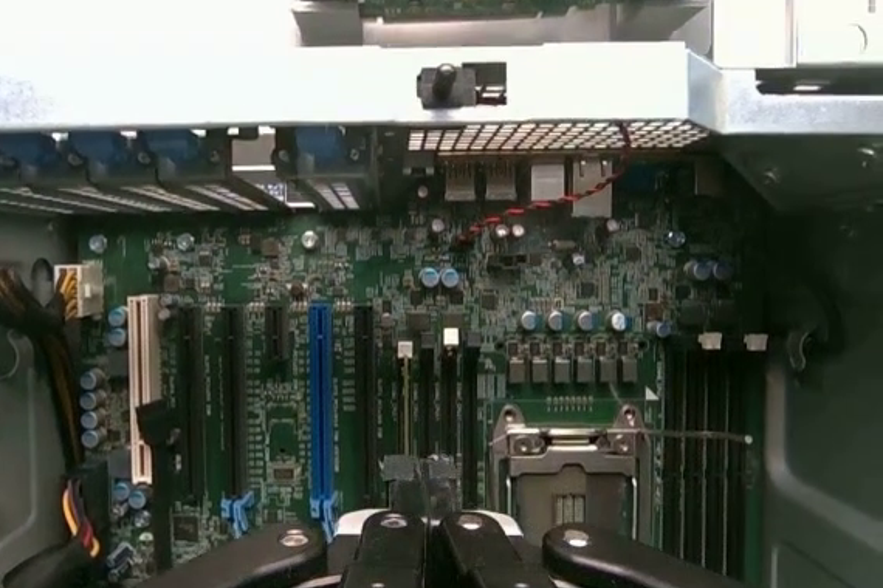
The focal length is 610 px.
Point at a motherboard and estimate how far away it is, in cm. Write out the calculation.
Location: (564, 355)
Edge pixels: (82, 376), (760, 371)
Apparent span = sqrt((760 - 82)^2 + (376 - 371)^2) = 678 px
Real span: about 31.6 cm
Depth = focal length * real span / apparent span = 610 * 31.6 / 678 = 28.4 cm
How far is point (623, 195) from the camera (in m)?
0.28
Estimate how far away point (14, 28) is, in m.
0.30
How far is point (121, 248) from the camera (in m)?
0.29
